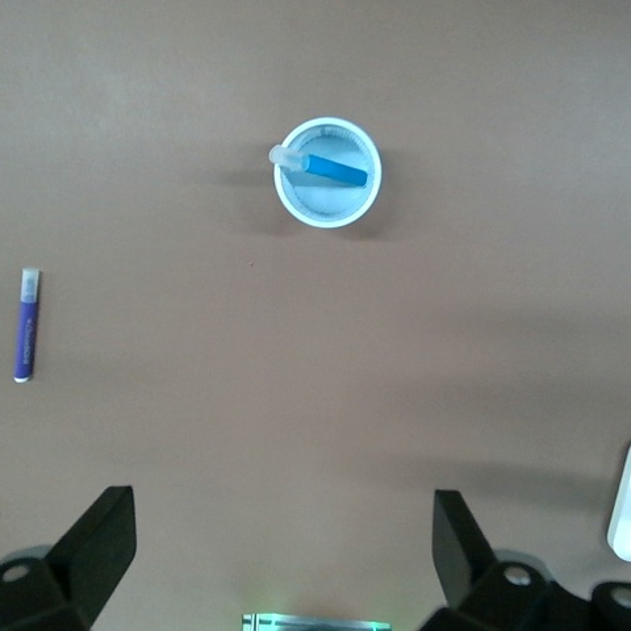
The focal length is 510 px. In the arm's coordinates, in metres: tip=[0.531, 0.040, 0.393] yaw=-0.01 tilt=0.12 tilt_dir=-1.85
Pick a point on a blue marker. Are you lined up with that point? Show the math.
Blue marker: pixel (330, 170)
Going straight down, the gripper lands at: (320, 288)
Offset right in the image ≈ 0.012 m
Offset up in the image ≈ 0.120 m
Image right, in the arm's axes = (cos(yaw), sin(yaw)) = (cos(-0.01), sin(-0.01)) = (1.000, -0.010)
Image up, in the arm's axes = (-sin(yaw), cos(yaw)) = (0.010, 1.000)
Move = offset right × image right + offset up × image up = 0.012 × (1.000, -0.010) + 0.120 × (0.010, 1.000) = (0.013, 0.120) m
Goal = tip + move = (0.531, 0.040) + (0.013, 0.120) = (0.544, 0.160) m
Distance to move = √(0.013² + 0.120²) = 0.121 m
Lined up (within 0.02 m)? 0.121 ≥ 0.02, so no
